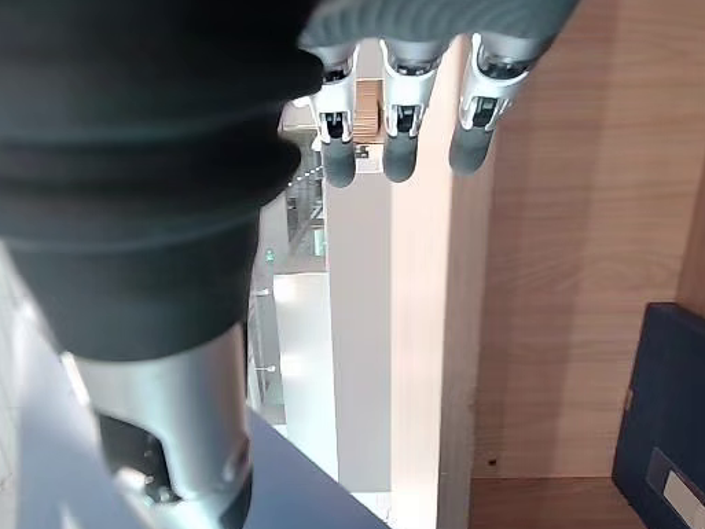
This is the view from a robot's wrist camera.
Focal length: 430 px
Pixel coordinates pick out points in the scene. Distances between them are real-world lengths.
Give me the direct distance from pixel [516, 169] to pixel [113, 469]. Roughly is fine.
Just about 45 cm.

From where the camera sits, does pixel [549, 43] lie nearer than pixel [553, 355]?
yes

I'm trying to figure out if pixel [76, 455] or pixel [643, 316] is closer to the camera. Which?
Pixel [76, 455] is nearer the lens.

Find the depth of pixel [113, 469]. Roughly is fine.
Close to 7 cm.

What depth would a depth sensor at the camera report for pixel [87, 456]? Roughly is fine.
Maybe 14 cm.

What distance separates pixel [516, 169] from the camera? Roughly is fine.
Somewhere near 45 cm.

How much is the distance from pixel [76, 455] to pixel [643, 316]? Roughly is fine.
roughly 53 cm

